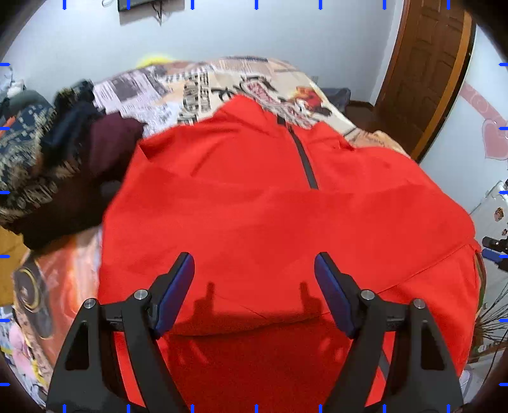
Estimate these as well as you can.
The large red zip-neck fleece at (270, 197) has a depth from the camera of 22.0 centimeters.
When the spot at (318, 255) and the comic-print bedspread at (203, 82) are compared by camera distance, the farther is the comic-print bedspread at (203, 82).
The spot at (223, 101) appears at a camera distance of 42.8 centimeters.
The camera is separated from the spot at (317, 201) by 22.1 centimeters.
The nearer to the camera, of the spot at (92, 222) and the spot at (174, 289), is the spot at (174, 289).
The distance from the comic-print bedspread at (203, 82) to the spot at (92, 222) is 42.9 centimeters.
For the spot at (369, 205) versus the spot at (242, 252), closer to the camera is the spot at (242, 252).
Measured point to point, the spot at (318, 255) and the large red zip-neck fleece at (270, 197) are 12.1 centimeters apart.
